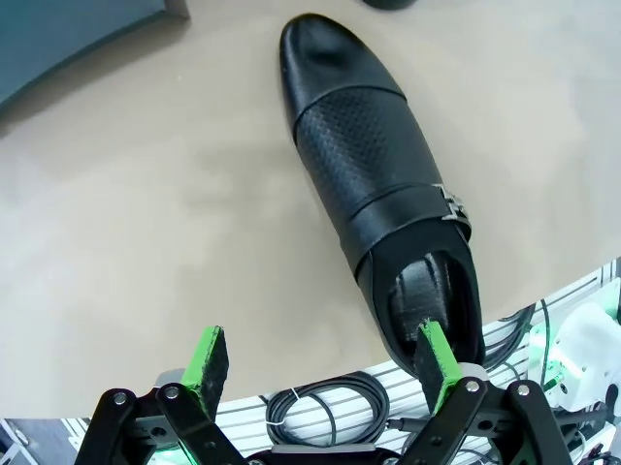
Prompt: distance camera the spot at pixel (160, 293)
A: 83 cm
B: 47 cm
C: 15 cm
D: 27 cm
Response: D

Prompt: camera to the spot at pixel (424, 110) distance pls
A: 12 cm
B: 116 cm
C: 54 cm
D: 25 cm
Response: D

Prompt: What's the distance to the spot at pixel (539, 425) from the camera position?
A: 7 cm
B: 13 cm
C: 2 cm
D: 4 cm
Response: A

Prompt: Looking at this photo, what's the depth of the spot at pixel (335, 270)?
A: 27 cm
B: 42 cm
Response: A

Prompt: depth of the spot at pixel (354, 33)
A: 134 cm
B: 75 cm
C: 42 cm
D: 24 cm
Response: D

Prompt: depth from camera for the spot at pixel (497, 86)
A: 25 cm
B: 17 cm
C: 12 cm
Response: A

Prompt: Estimate how far from the lens the spot at pixel (383, 57) is.
A: 6 cm
B: 12 cm
C: 3 cm
D: 24 cm
Response: D

